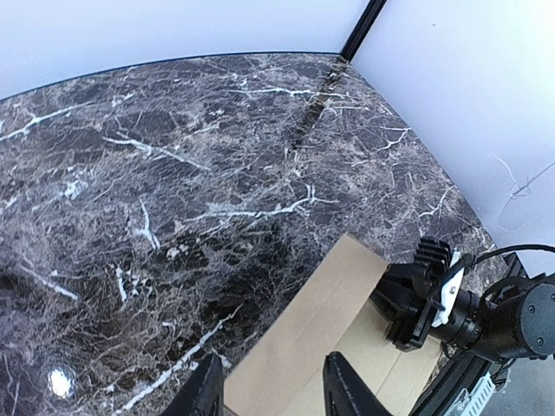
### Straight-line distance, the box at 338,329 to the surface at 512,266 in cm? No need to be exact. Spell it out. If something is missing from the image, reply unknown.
Sixty-one centimetres.

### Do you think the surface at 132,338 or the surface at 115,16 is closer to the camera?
The surface at 132,338.

